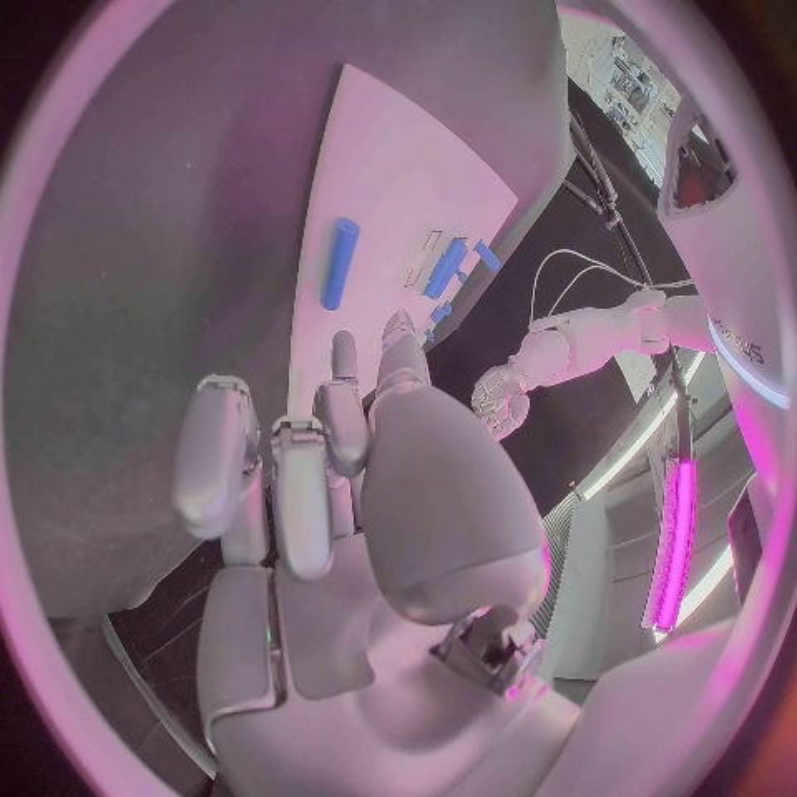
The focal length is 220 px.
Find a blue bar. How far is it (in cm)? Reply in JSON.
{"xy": [347, 233], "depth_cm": 10.7}
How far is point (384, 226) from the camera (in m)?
0.142
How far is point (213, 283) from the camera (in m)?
0.080
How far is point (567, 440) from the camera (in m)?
0.967
